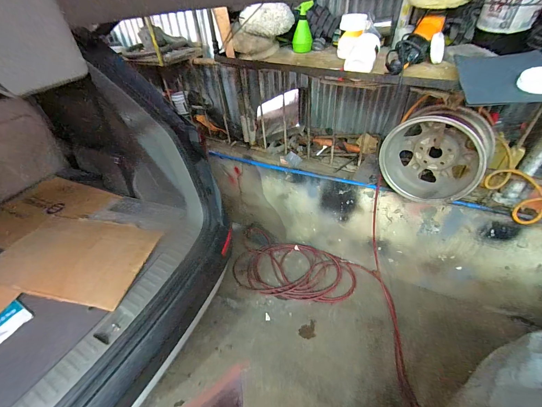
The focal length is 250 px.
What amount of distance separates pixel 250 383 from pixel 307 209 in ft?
3.51

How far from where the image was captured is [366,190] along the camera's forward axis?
137.2 cm

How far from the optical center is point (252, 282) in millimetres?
1810

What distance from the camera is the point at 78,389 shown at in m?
0.81

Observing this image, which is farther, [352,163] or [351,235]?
[351,235]

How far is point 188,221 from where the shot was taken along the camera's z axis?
1.30m

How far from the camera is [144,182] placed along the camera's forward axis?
4.699 ft

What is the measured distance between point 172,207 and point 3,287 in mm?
779

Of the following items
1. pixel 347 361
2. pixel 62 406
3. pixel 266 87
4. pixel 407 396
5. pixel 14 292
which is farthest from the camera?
pixel 266 87

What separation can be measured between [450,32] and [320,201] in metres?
0.98

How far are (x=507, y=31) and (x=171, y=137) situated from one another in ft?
4.49

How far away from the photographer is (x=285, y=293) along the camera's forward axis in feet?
5.64

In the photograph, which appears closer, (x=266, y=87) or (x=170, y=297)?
(x=170, y=297)

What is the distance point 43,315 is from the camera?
0.98m

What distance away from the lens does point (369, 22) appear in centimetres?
111.4

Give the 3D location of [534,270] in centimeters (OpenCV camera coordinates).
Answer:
(133.3, 33.8, 122.8)

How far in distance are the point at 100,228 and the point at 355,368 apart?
164.0 centimetres

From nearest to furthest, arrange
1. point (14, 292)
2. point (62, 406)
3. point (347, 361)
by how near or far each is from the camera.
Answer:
point (62, 406) < point (14, 292) < point (347, 361)

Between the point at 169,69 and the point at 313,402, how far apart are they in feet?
7.29

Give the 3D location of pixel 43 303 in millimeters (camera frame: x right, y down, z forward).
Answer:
(-932, 412, 1014)

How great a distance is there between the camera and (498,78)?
0.78 meters

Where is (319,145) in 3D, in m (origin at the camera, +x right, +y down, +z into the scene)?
(0.311, -0.374, 1.607)

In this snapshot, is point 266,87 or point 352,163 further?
point 266,87
